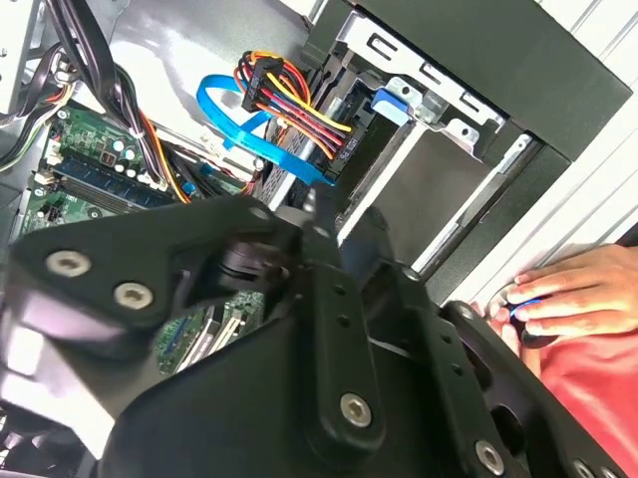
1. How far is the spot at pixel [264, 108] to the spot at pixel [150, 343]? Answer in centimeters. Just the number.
13.2
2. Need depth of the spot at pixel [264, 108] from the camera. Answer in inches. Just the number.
7.0
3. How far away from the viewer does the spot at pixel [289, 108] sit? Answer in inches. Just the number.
6.8
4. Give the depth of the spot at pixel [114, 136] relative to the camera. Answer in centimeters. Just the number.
30.6
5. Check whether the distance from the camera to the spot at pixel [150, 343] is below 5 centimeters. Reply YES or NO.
NO
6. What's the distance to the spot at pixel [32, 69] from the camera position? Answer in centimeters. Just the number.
22.5
